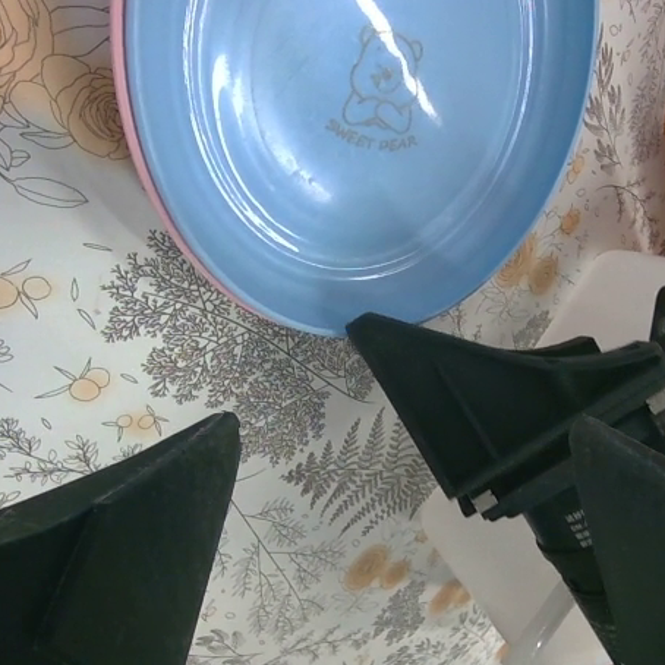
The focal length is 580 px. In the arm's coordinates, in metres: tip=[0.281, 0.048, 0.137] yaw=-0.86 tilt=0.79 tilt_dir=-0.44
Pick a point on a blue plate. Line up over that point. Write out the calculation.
Blue plate: at (353, 154)
Going straight down, the gripper lands at: (241, 308)
Gap right in the image ≈ 0.067 m
Gap up in the image ≈ 0.039 m
Image right, in the arm's axes = (cos(yaw), sin(yaw)) = (cos(-0.86), sin(-0.86)) = (0.652, -0.758)
Image up, in the arm's axes = (-sin(yaw), cos(yaw)) = (0.758, 0.652)
Move = gap right × image right + gap up × image up = 0.067 × (0.652, -0.758) + 0.039 × (0.758, 0.652) = (0.073, -0.025) m
Goal = tip + move = (0.281, 0.048) + (0.073, -0.025) = (0.354, 0.023) m
Distance to move = √(0.073² + (-0.025)²) = 0.077 m
Lined up already (within 0.02 m)? 0.077 ≥ 0.02, so no
